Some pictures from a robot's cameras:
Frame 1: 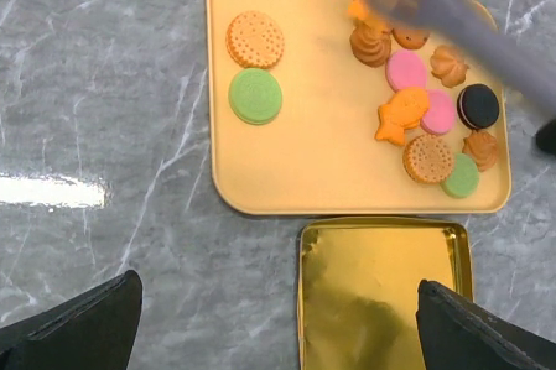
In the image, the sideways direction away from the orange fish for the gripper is left.
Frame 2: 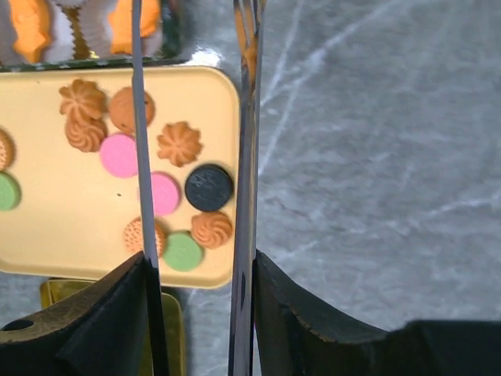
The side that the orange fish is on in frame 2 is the left.
